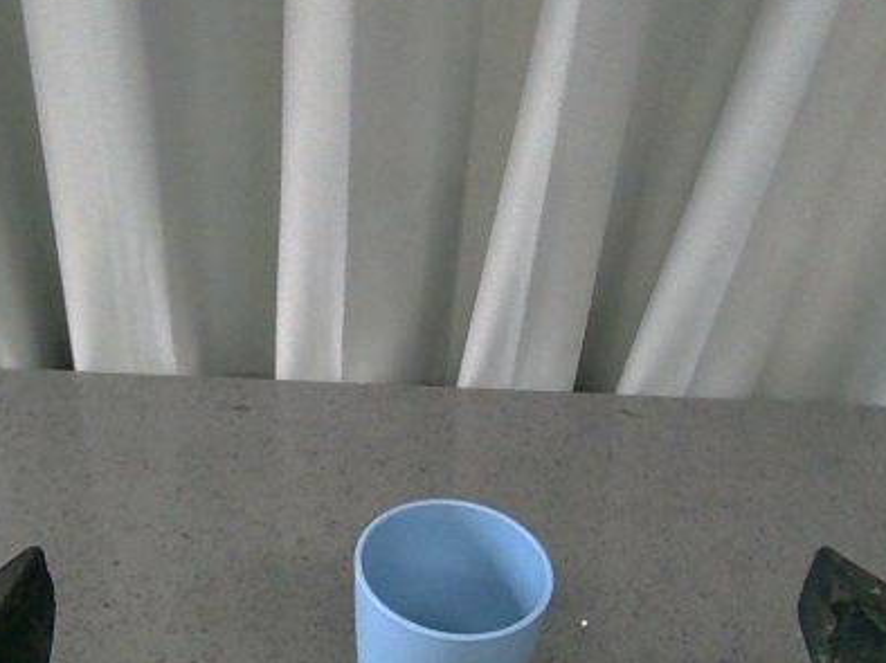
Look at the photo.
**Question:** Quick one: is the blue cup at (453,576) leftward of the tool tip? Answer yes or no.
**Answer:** no

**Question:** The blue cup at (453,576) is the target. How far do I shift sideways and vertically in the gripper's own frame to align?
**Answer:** Shift 1.8 inches right and 8.1 inches down.

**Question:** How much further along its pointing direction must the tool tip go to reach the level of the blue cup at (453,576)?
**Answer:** Looks like 9.1 inches.

